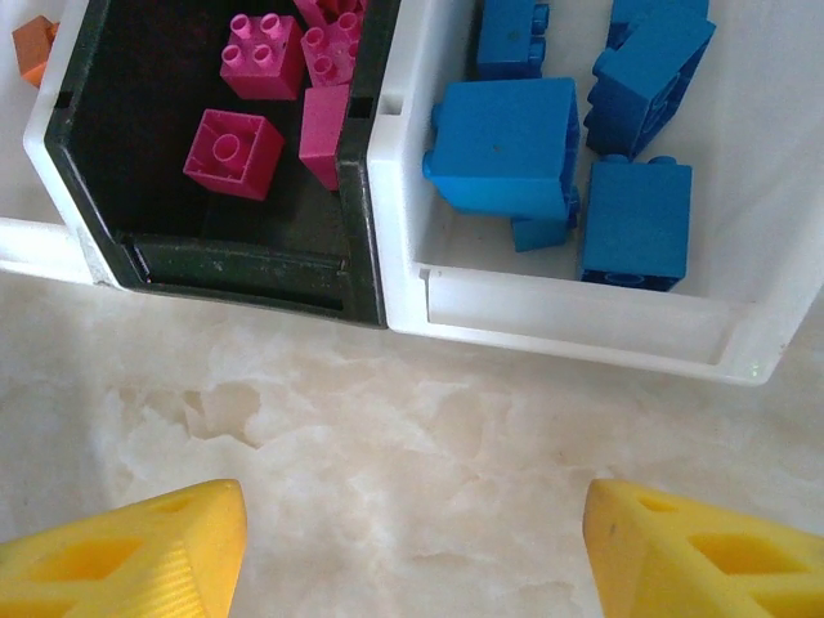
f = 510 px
Q1. Seen through the front of a slide of this image, which side holds the white bin at (580, 323), right or left?
A: right
B: left
A1. A

Q2. For someone standing behind the camera and looking the same way, is the white bin at (580, 323) to their left or right?
A: right
B: left
A2. A

